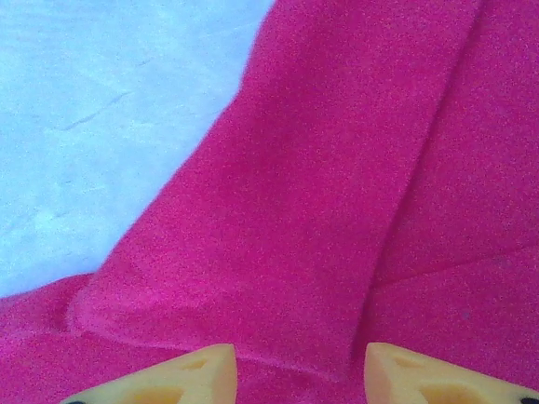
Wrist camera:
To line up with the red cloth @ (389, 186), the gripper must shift right.
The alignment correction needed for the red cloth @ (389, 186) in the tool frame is 0.03 m to the right and 0.03 m up.
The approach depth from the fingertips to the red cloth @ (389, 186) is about 0.04 m.
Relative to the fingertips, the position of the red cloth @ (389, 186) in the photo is higher.
